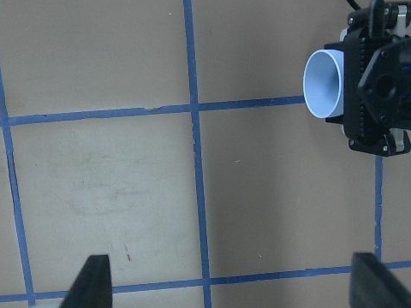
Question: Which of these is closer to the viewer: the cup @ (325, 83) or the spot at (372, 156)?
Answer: cup @ (325, 83)

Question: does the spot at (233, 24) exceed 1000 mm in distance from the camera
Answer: No.

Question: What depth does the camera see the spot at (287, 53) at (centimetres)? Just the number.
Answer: 50.1

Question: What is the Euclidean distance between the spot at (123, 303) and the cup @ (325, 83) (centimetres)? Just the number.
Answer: 38.2

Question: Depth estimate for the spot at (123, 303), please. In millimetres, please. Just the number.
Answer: 538

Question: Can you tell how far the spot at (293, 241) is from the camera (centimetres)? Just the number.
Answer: 53.7

